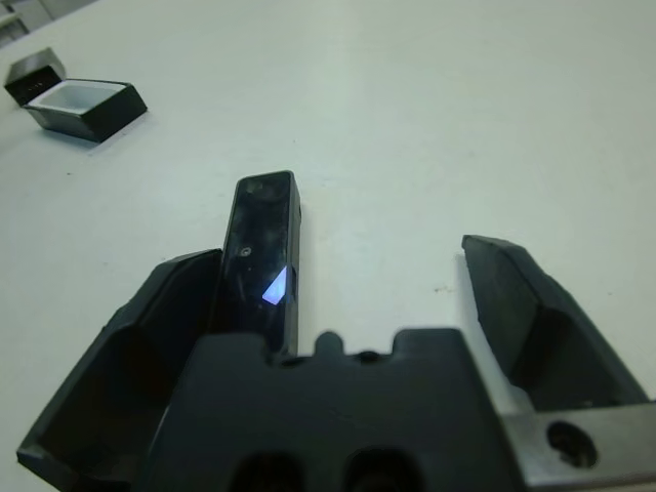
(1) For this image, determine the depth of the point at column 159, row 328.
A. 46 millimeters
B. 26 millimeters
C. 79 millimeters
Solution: C
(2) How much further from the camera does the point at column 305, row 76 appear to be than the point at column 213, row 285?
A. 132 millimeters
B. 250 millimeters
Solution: A
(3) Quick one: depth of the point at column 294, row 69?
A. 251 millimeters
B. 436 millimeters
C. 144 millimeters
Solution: A
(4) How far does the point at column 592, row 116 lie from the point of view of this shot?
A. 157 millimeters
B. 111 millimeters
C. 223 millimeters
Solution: A
